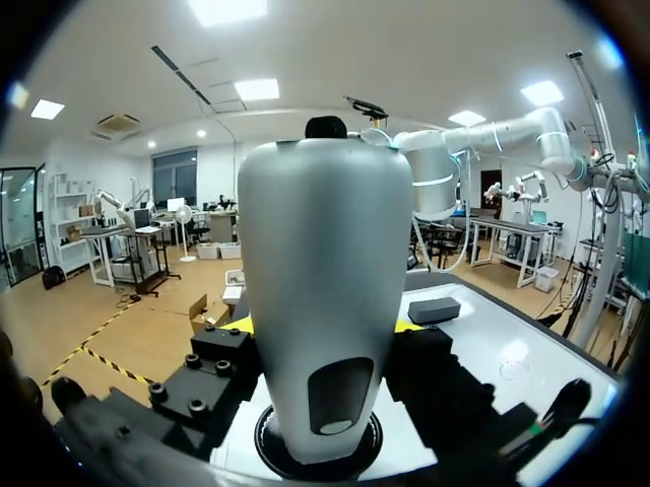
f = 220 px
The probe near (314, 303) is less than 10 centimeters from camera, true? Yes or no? Yes.
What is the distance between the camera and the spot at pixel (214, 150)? 463.6 centimeters.
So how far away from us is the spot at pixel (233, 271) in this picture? Roughly 218.2 centimeters from the viewpoint.
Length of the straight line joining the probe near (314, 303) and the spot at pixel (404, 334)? ~4.6 centimeters
